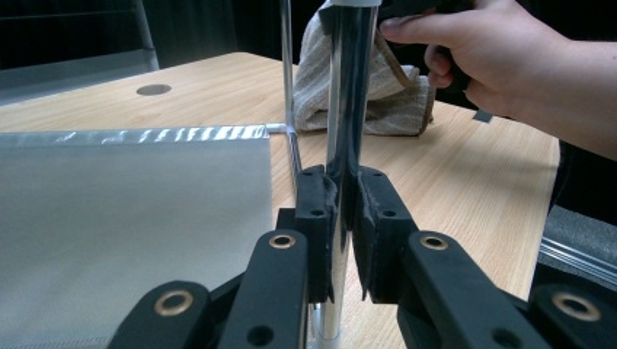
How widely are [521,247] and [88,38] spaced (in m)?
1.99

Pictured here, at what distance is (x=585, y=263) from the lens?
106.1 cm

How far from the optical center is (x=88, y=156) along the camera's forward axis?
1.059 feet

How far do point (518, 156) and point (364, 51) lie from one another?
345mm

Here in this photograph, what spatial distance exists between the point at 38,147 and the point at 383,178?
0.39 meters

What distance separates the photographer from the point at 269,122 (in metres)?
0.40

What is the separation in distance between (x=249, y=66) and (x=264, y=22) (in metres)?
0.94

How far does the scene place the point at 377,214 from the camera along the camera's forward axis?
78mm

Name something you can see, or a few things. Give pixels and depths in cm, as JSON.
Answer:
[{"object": "chrome corner post", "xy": [348, 93], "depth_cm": 8.6}, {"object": "cloth", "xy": [399, 102], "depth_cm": 37.1}]

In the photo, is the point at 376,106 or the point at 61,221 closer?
the point at 61,221

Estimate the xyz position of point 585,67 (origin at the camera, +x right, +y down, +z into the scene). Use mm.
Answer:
(197, -77, 224)

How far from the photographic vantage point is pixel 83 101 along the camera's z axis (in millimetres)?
443

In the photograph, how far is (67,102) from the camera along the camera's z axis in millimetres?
438

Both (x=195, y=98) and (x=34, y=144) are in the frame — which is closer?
(x=34, y=144)

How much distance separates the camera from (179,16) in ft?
6.52

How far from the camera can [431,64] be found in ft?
0.94

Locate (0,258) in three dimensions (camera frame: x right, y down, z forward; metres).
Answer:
(-0.209, 0.056, 0.214)

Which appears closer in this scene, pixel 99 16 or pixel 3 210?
pixel 3 210
